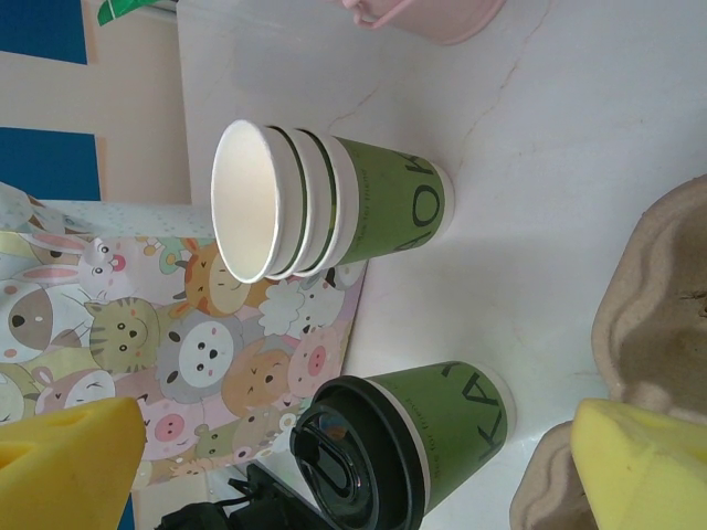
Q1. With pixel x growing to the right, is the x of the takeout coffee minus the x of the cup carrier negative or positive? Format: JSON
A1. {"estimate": "negative"}

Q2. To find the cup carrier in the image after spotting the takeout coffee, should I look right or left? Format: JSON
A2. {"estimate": "right"}

